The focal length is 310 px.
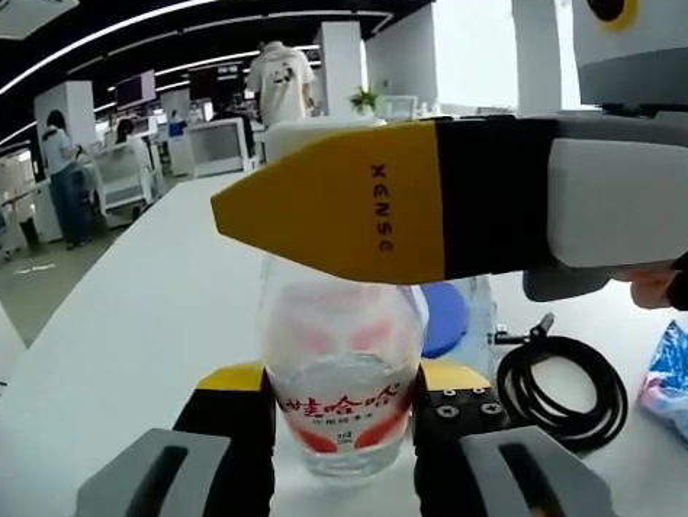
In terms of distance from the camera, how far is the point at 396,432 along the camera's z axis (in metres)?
0.103

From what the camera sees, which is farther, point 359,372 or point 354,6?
point 354,6

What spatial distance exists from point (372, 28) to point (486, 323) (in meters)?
6.414

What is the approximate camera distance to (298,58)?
2.152 metres

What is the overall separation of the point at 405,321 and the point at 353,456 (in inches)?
2.36

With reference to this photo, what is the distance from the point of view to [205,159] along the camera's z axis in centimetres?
224.1

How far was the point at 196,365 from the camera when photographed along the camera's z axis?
0.743 feet

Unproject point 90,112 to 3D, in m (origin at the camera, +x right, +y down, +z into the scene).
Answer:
(-3.987, -2.193, 3.179)

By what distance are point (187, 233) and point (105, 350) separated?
29.4cm

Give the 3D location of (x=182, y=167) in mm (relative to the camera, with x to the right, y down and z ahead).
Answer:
(-2615, -1426, 4324)

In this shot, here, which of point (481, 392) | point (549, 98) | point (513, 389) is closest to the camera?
point (481, 392)

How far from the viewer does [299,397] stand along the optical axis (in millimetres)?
89

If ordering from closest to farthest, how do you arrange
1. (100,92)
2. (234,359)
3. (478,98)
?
(234,359)
(478,98)
(100,92)

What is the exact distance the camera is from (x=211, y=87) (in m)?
2.637

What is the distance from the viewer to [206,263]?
38.4 cm

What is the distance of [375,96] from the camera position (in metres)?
3.022

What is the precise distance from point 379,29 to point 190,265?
20.748 ft

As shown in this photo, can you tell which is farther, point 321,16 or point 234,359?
point 321,16

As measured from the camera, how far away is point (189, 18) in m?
3.199

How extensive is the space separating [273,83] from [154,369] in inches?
99.63

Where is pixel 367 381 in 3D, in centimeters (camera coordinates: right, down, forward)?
(0.7, 3.7, 8.7)

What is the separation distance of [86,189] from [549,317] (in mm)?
3520

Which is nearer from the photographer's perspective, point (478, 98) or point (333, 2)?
point (478, 98)
